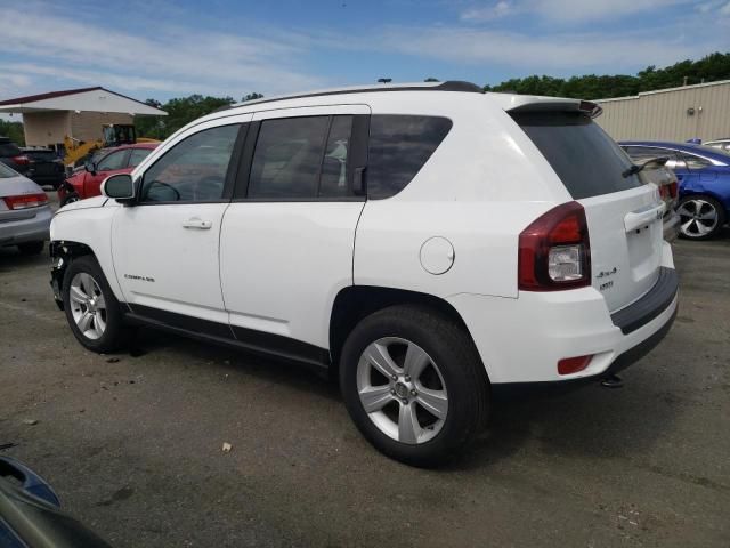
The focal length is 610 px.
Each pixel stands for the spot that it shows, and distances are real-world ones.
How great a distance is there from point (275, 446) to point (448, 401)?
1.10 meters

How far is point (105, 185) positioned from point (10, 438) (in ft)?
5.78

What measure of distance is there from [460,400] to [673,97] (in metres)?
28.9

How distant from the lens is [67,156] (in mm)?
27859

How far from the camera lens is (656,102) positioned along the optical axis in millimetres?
27812

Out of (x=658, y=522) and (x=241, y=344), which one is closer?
(x=658, y=522)

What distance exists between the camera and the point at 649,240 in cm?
331

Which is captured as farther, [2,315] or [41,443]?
[2,315]

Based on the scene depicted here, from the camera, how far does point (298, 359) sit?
3.52m

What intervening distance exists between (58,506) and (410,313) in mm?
1694

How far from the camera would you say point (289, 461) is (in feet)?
10.6

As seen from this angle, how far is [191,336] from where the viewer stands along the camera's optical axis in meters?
4.14

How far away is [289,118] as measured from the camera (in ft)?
11.8

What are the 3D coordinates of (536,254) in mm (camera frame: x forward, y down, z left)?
(2561, -84, -723)

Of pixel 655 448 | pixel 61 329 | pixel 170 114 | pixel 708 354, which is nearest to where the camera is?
pixel 655 448

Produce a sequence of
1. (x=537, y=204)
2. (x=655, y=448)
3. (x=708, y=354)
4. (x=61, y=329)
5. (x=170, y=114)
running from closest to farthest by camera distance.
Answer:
(x=537, y=204), (x=655, y=448), (x=708, y=354), (x=61, y=329), (x=170, y=114)

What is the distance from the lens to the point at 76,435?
11.7 ft

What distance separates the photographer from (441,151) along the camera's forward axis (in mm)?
2953

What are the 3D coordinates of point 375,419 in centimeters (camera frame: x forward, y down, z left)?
(320, 77, -6)

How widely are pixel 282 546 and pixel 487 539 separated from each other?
869 mm

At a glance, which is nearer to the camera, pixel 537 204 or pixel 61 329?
pixel 537 204

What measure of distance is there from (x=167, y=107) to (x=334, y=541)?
7674cm

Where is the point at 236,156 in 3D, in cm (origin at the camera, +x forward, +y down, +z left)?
(377, -73, 80)
